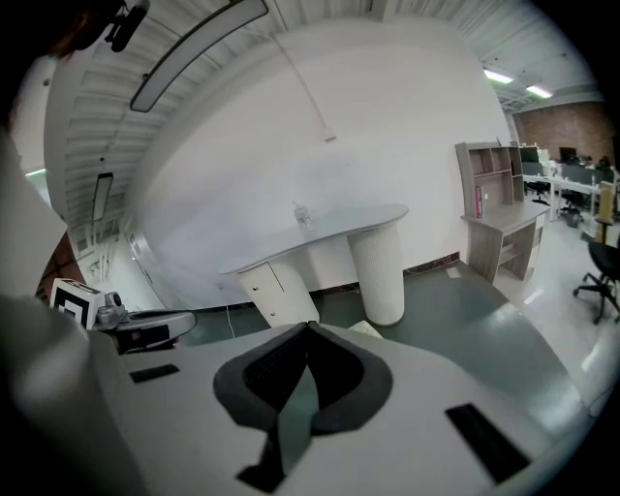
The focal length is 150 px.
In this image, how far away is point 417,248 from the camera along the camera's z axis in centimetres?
106.7

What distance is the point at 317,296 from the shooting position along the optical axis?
142.4cm

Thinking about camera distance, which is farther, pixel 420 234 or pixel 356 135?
pixel 420 234

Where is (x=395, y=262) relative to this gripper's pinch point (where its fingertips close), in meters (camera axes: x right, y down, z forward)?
(0.459, 0.011, 0.584)

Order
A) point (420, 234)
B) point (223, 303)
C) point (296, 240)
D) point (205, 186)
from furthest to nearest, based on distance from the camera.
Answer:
point (223, 303) → point (205, 186) → point (420, 234) → point (296, 240)

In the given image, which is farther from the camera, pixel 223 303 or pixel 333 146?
pixel 223 303

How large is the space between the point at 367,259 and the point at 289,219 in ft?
2.289

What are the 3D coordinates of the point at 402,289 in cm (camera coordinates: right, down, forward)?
(57.2, 24.0, 78.4)

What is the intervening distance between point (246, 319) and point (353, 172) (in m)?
1.750

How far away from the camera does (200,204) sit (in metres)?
1.227

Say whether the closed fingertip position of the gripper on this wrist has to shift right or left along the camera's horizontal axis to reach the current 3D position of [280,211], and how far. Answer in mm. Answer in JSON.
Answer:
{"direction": "left", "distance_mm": 216}

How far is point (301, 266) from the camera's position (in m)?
1.316

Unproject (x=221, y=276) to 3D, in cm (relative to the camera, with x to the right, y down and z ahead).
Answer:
(-100.7, 31.2, 154.2)

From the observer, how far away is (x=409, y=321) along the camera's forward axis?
805 mm

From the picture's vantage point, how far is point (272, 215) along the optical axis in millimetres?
1162

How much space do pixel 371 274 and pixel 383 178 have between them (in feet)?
2.273

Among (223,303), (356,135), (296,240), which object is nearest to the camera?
(296,240)

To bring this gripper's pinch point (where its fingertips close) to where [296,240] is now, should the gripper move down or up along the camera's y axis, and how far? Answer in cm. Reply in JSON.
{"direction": "up", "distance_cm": 9.9}

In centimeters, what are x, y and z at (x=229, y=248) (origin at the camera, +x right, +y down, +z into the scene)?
(-79.2, -1.2, 136.3)

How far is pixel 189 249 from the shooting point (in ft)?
4.837

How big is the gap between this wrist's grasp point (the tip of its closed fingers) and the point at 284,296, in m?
0.805

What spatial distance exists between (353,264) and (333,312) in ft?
1.433

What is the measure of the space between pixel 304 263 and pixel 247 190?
791 millimetres

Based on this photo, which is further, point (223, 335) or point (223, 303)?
point (223, 303)

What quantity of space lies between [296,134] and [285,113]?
0.193m

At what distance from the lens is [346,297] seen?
4.170 ft

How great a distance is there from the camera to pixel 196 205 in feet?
4.058
